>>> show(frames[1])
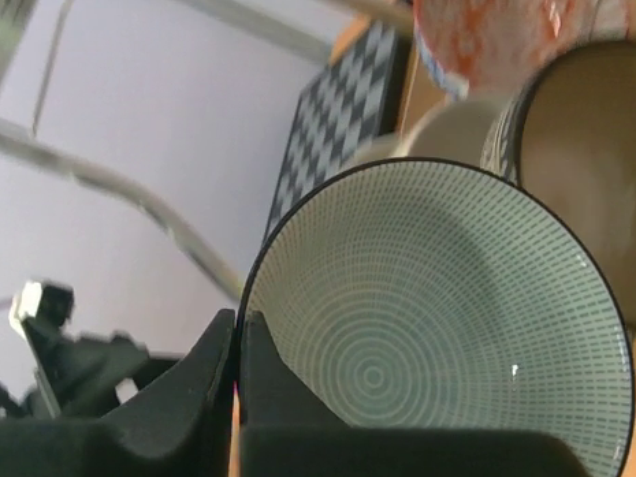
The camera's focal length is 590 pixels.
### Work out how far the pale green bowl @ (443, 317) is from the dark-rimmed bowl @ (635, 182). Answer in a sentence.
The segment joining the pale green bowl @ (443, 317) and the dark-rimmed bowl @ (635, 182) has a length of 0.130 meters.

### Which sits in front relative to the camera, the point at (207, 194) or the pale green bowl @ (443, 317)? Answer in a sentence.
In this photo, of the point at (207, 194) and the pale green bowl @ (443, 317), the one closer to the camera is the pale green bowl @ (443, 317).

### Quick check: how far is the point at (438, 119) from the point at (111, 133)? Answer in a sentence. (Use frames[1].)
The real-world distance between the point at (438, 119) and the point at (111, 133) is approximately 0.693 meters.

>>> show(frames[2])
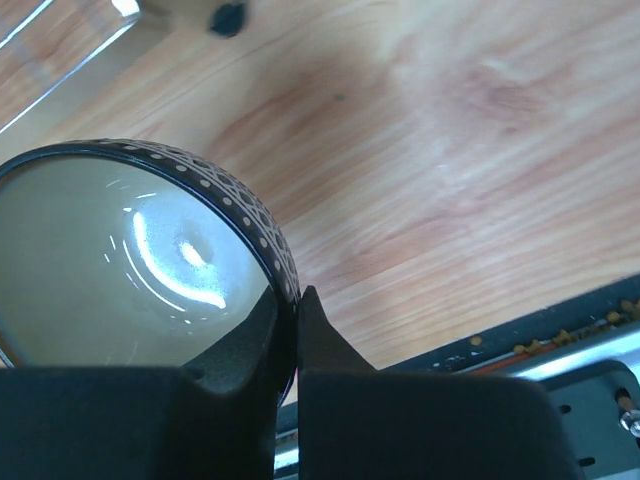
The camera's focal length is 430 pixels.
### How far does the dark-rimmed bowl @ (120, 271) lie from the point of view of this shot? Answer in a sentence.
The dark-rimmed bowl @ (120, 271) has a depth from the camera of 0.165 meters.

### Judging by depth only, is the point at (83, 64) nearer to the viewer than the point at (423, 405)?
No.

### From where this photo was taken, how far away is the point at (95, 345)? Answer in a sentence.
In camera coordinates, the point at (95, 345) has a depth of 0.162 meters.

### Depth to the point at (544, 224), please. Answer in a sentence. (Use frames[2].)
The estimated depth of the point at (544, 224) from the camera is 0.223 meters.

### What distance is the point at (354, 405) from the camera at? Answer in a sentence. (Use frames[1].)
The point at (354, 405) sits 0.168 meters from the camera.

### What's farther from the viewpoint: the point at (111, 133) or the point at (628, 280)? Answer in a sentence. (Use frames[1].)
Of the point at (111, 133) and the point at (628, 280), the one farther from the camera is the point at (111, 133).

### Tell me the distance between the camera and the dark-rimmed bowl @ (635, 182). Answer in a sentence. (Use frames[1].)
Relative to the camera, the dark-rimmed bowl @ (635, 182) sits at a depth of 0.253 meters.

